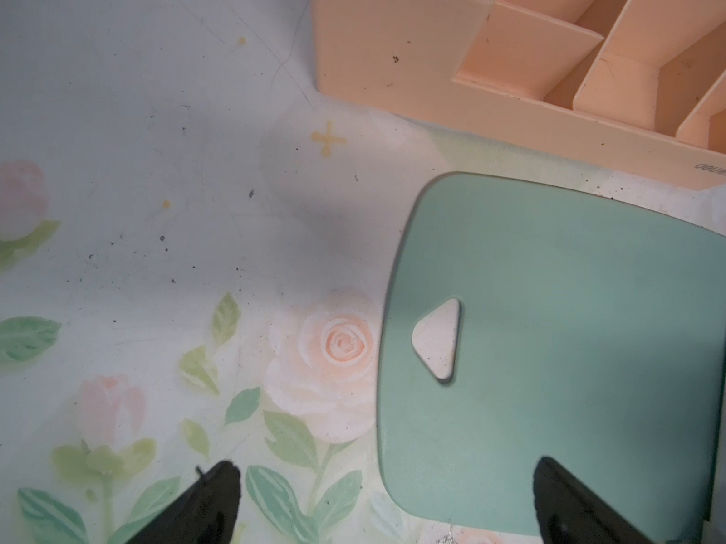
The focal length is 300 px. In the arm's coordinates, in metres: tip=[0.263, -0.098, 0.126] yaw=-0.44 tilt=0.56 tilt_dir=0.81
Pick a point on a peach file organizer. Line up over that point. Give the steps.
Peach file organizer: at (674, 91)
Spot straight below the gripper: (356, 366)
Offset right in the image ≈ 0.220 m
Offset up in the image ≈ 0.180 m
Image right, in the arm's axes = (cos(yaw), sin(yaw)) = (cos(-0.44), sin(-0.44)) = (0.905, -0.426)
Image up, in the arm's axes = (-sin(yaw), cos(yaw)) = (0.426, 0.905)
Move = offset right * image right + offset up * image up = 0.220 * (0.905, -0.426) + 0.180 * (0.426, 0.905) = (0.276, 0.069) m
Goal = tip + move = (0.263, -0.098) + (0.276, 0.069) = (0.539, -0.029) m
Length of the move = sqrt(0.276^2 + 0.069^2) = 0.284 m
Already lined up (within 0.02 m)? 0.284 >= 0.02, so no
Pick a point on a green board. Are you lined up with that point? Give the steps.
Green board: at (596, 289)
Spot straight below the gripper: (356, 366)
Offset right in the image ≈ 0.190 m
Offset up in the image ≈ 0.050 m
Image right, in the arm's axes = (cos(yaw), sin(yaw)) = (cos(-0.44), sin(-0.44)) = (0.905, -0.426)
Image up, in the arm's axes = (-sin(yaw), cos(yaw)) = (0.426, 0.905)
Move = offset right * image right + offset up * image up = 0.190 * (0.905, -0.426) + 0.050 * (0.426, 0.905) = (0.193, -0.036) m
Goal = tip + move = (0.263, -0.098) + (0.193, -0.036) = (0.456, -0.134) m
Length of the move = sqrt(0.193^2 + (-0.036)^2) = 0.196 m
Lined up (within 0.02 m)? 0.196 >= 0.02, so no
